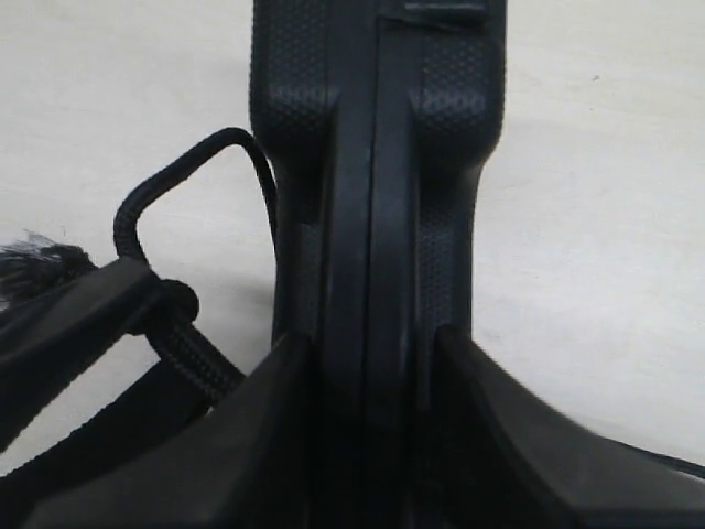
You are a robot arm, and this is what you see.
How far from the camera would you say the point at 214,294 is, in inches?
Approximately 12.6 inches.
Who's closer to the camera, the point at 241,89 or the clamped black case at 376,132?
The clamped black case at 376,132.
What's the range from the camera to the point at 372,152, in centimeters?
Approximately 11.2 centimeters.
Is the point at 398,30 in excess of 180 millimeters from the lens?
Nope.
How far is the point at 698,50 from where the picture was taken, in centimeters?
Approximately 33.4 centimeters.
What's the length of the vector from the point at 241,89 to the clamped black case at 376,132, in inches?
Approximately 9.5 inches.
